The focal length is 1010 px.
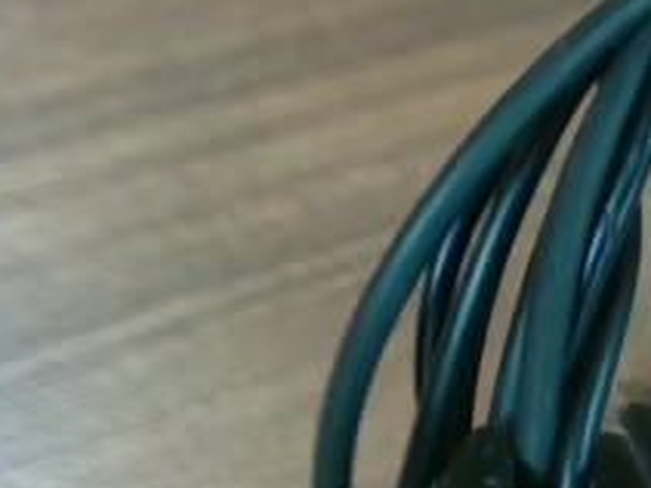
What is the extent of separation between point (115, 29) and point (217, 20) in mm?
23

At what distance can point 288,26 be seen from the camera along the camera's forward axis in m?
0.248

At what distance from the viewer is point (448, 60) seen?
0.245m

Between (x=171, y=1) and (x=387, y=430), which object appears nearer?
(x=387, y=430)

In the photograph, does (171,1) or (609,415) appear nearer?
(609,415)

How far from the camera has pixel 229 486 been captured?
22.3 centimetres

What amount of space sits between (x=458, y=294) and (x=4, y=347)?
15.6 centimetres

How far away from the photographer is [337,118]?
0.794 ft

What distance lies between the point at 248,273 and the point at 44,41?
7.3cm

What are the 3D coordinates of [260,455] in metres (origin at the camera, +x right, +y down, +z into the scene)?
(-0.012, 0.044, 0.225)

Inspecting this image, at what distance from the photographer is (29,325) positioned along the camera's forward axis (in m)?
0.232

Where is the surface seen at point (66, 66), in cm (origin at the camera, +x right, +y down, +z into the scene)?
(-5.8, -4.1, 24.6)

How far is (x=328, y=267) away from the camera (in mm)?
234

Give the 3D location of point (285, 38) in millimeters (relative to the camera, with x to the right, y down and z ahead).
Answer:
(-9, -50, 247)

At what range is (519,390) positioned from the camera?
9.1cm

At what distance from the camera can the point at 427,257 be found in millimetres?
98

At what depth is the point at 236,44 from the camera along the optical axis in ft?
0.810

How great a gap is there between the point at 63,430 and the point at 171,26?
93 mm

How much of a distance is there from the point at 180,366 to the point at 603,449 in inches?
5.92
